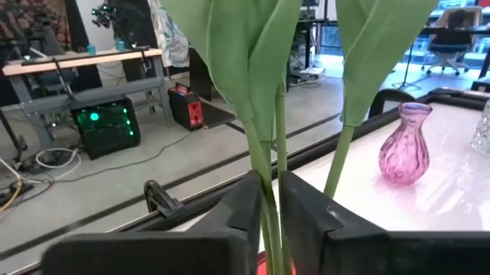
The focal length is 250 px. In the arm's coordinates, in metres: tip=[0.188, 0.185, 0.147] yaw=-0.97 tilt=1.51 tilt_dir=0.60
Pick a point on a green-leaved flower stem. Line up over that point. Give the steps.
Green-leaved flower stem: at (347, 129)
Spot straight below the gripper: (270, 183)
Error right in the picture ~ 0.034 m
Error up in the picture ~ 0.007 m
Picture right, in the arm's axes = (cos(yaw), sin(yaw)) = (cos(-0.97), sin(-0.97)) = (0.565, -0.825)
Picture up, in the arm's axes = (-sin(yaw), cos(yaw)) = (0.825, 0.565)
Move = error right * picture right + error up * picture up = 0.034 * (0.565, -0.825) + 0.007 * (0.825, 0.565) = (0.025, -0.024) m
Target = tip + move = (0.188, 0.185) + (0.025, -0.024) = (0.213, 0.161) m
Length of the move = sqrt(0.025**2 + (-0.024)**2) = 0.035 m
Lined up before moving (within 0.02 m)? 0.035 >= 0.02, so no
